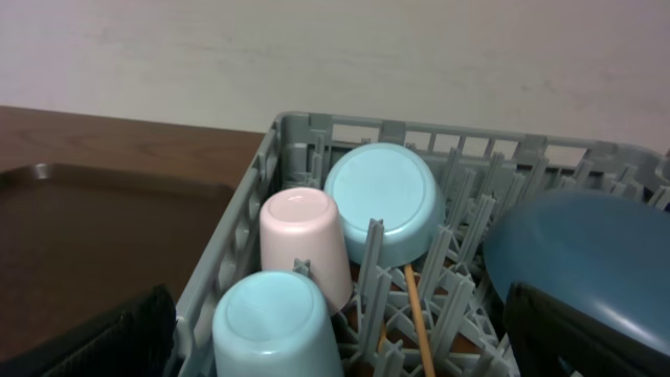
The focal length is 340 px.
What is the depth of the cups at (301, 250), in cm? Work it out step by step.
Real size ≈ 6.2 cm
Endpoints: (261, 252), (346, 248)
Size in the image = sqrt((346 - 261)^2 + (252 - 248)^2) = 85 px
Depth = focal length * real size / size in the image = 340 * 6.2 / 85 = 24.8 cm
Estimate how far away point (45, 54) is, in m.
0.58
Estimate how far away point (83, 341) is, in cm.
6.1
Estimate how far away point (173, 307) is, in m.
0.09
